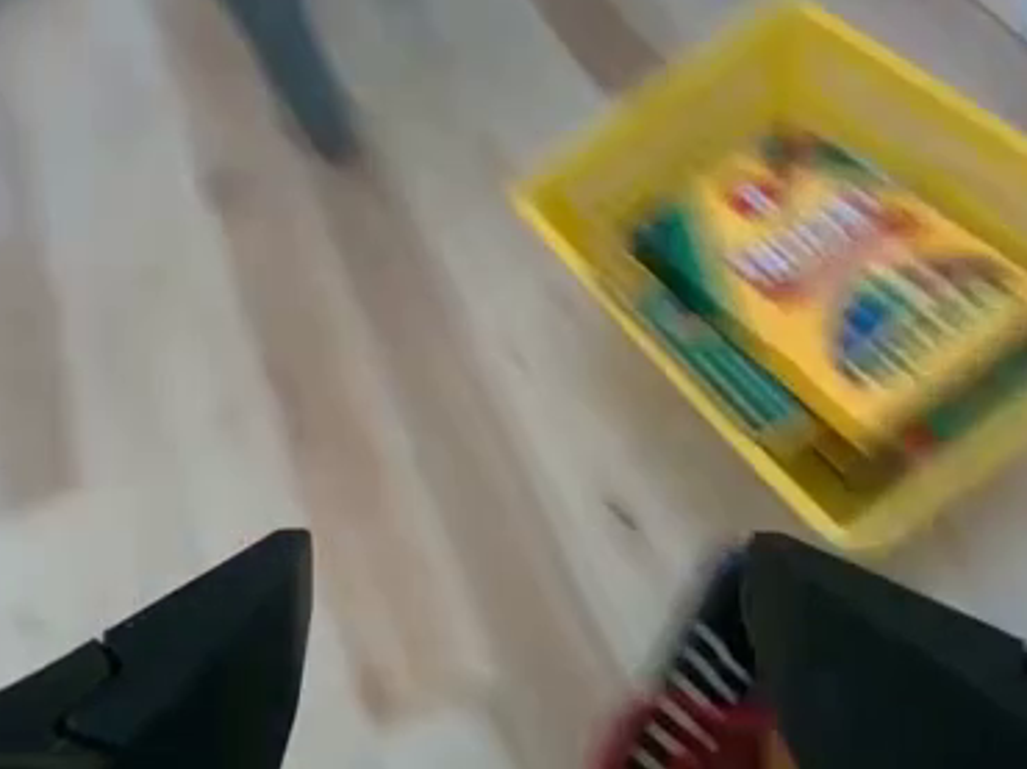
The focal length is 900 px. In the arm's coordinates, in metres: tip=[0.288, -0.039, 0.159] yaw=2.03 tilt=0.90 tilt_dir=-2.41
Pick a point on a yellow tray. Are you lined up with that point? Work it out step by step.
Yellow tray: pixel (792, 70)
Going straight down, the gripper lands at: (657, 732)
Gap right in the picture ≈ 0.067 m
Gap up in the picture ≈ 0.210 m
Picture right, in the arm's axes = (cos(yaw), sin(yaw)) = (cos(2.03), sin(2.03)) = (-0.443, 0.896)
Picture up, in the arm's axes = (-sin(yaw), cos(yaw)) = (-0.896, -0.443)
Move = gap right · picture right + gap up · picture up = 0.067 · (-0.443, 0.896) + 0.210 · (-0.896, -0.443) = (-0.218, -0.033) m
New position = tip + move = (0.288, -0.039) + (-0.218, -0.033) = (0.070, -0.072) m
Distance to move = √((-0.218)² + (-0.033)²) = 0.220 m
Lined up (within 0.02 m)? 0.220 ≥ 0.02, so no
